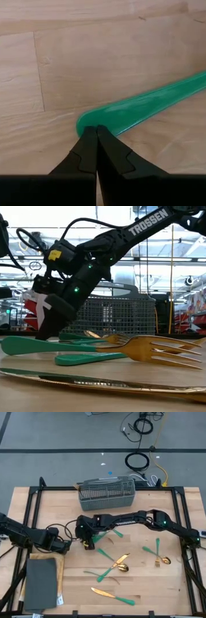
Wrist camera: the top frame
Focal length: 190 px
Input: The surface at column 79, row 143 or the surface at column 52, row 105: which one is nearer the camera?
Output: The surface at column 79, row 143.
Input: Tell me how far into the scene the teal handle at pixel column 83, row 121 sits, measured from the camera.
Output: 4.3 inches.
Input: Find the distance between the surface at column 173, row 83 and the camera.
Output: 4.6 inches.
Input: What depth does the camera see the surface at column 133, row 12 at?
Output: 4.3 inches.
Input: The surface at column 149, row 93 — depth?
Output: 4.4 inches.
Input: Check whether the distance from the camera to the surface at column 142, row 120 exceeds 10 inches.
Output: Nope.
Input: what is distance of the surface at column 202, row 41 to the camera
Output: 4.6 inches.
